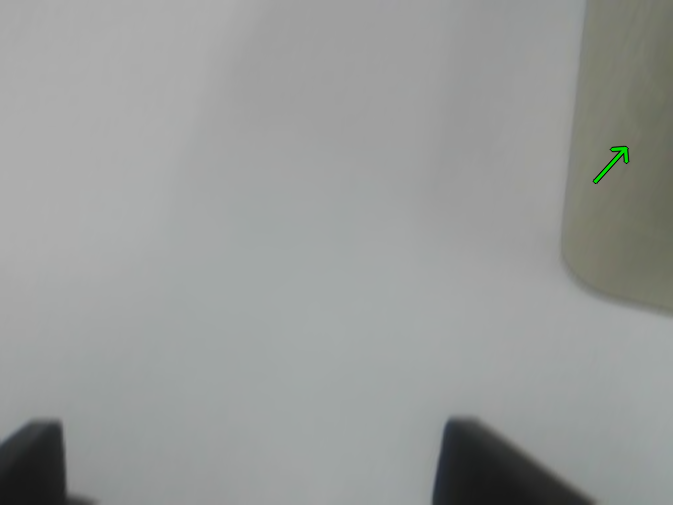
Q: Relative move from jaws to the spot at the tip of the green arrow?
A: right: 187 millimeters; up: 23 millimeters; forward: 223 millimeters
